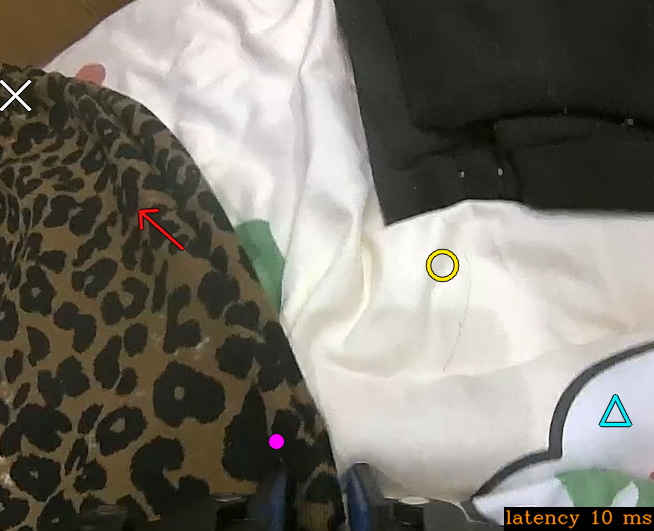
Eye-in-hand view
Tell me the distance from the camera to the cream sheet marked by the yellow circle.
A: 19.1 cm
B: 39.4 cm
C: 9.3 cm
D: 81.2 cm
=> A: 19.1 cm
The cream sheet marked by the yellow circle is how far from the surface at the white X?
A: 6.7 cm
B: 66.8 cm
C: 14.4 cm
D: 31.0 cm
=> D: 31.0 cm
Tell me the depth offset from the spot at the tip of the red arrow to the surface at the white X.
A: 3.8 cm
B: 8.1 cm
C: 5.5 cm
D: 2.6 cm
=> B: 8.1 cm
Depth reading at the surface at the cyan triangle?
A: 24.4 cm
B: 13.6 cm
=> B: 13.6 cm
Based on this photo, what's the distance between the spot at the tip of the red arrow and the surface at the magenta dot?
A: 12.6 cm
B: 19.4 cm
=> A: 12.6 cm
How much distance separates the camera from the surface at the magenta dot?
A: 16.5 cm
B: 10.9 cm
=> A: 16.5 cm
